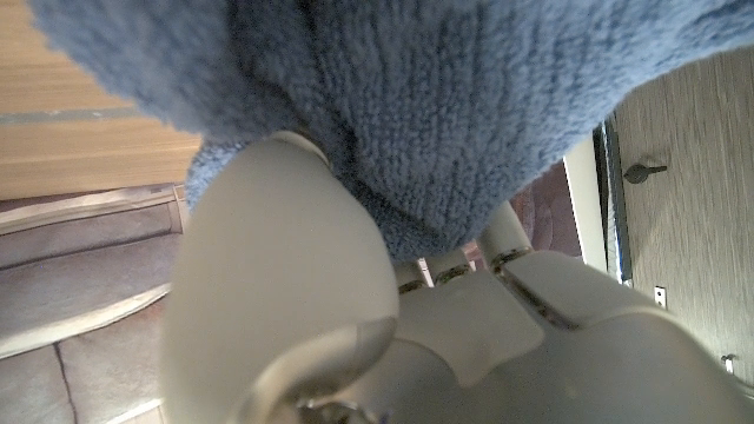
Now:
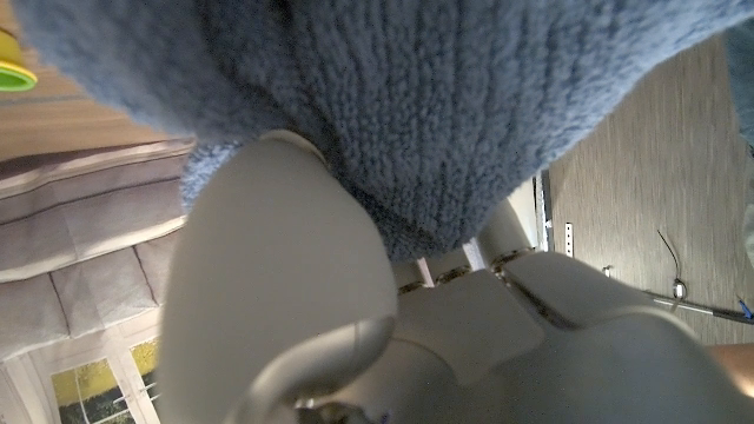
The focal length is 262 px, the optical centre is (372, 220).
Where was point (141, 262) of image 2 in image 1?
[66, 367]
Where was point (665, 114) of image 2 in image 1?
out of view
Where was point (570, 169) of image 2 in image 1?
[661, 218]
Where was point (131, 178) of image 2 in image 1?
[67, 241]
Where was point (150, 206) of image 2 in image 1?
[90, 282]
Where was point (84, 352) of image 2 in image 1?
out of view
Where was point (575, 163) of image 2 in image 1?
[668, 212]
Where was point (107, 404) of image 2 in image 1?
out of view
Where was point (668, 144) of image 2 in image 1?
out of view
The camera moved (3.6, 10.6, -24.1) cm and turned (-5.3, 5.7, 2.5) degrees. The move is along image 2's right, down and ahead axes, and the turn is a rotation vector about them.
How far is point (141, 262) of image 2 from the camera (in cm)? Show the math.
In image 1: (66, 367)
Lens distortion: small, but non-square pixels can throw off triangulation
Depth by eye ≈ 62.5 cm
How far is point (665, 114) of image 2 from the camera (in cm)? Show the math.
In image 1: out of view, so can't triangulate
Depth by eye ≈ 118.8 cm
